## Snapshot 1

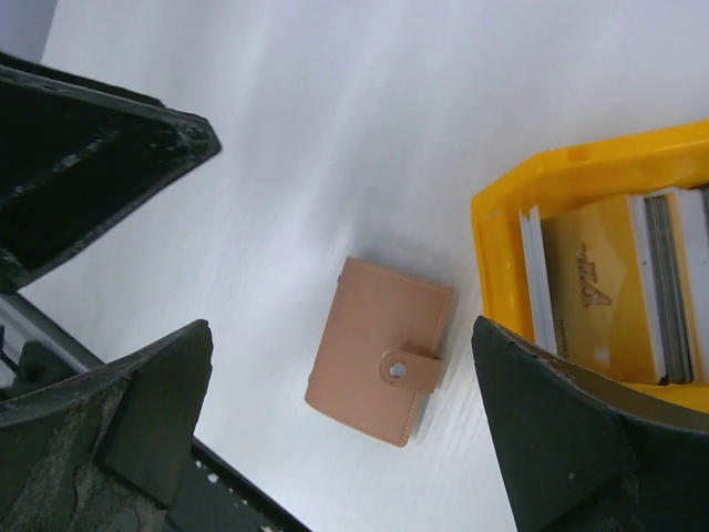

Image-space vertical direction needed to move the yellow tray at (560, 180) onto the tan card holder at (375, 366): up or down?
Down

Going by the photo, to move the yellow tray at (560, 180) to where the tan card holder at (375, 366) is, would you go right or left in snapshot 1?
Left

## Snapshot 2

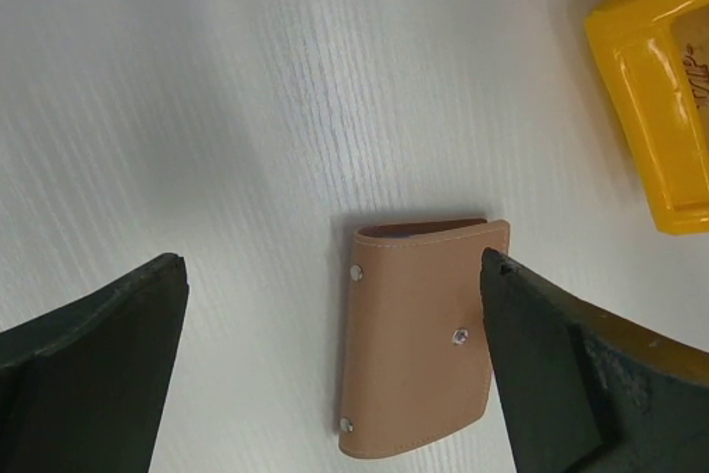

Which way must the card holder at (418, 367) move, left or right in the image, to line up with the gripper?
Left

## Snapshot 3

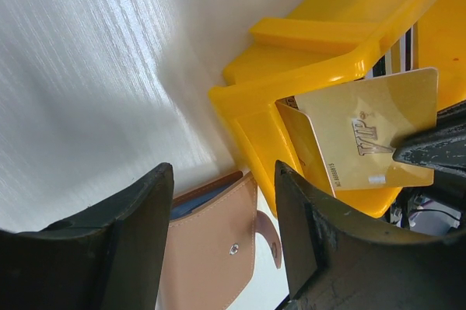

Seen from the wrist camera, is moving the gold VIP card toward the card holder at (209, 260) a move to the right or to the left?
Left

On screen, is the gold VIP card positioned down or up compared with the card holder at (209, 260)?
Up

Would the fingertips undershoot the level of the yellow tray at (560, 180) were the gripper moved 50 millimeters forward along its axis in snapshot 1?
Yep

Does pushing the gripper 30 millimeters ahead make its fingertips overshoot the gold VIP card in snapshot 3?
Yep

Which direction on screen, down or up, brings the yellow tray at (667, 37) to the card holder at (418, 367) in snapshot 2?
Down

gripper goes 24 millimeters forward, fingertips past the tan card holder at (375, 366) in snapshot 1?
Nope

